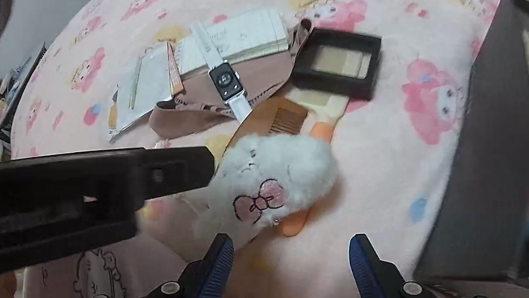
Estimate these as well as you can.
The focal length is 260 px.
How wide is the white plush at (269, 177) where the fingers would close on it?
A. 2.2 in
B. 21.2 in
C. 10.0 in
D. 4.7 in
A.
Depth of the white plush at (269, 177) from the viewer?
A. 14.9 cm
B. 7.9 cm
A.
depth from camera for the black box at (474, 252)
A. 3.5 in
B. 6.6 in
A.
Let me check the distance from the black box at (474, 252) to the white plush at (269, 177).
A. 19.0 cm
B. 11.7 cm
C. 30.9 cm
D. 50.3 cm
B.
